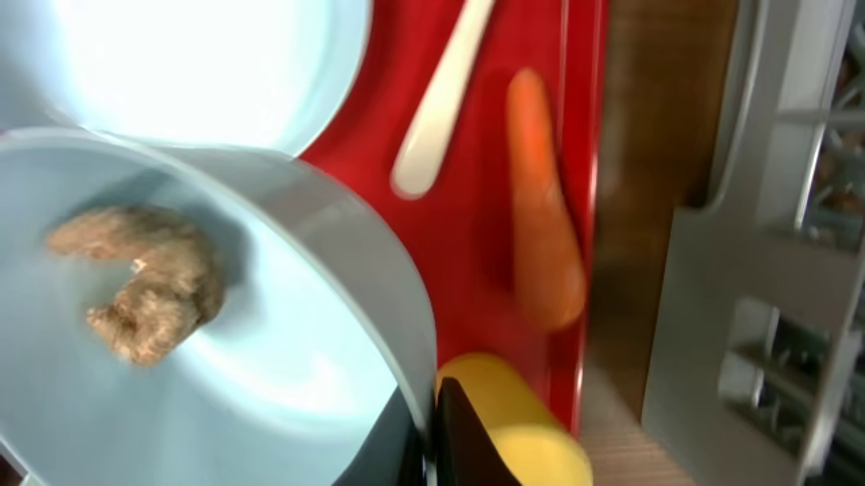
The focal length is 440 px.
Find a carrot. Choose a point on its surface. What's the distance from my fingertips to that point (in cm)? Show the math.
Where the fingertips would meet: pixel (428, 399), depth: about 9.5 cm
Carrot: pixel (548, 262), depth: about 22.2 cm
Forward = object depth - fingertip depth = 22.2 - 9.5 = 12.7 cm
Right of the fingertips: about 5.9 cm
Down from the fingertips: about -2.4 cm
Straight-line distance = sqrt(forward^2 + right^2 + down^2) = sqrt(12.7^2 + 5.9^2 + (-2.4)^2) = 14.2 cm
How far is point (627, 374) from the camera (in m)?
0.286
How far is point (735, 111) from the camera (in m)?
0.213
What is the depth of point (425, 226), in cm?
24.1
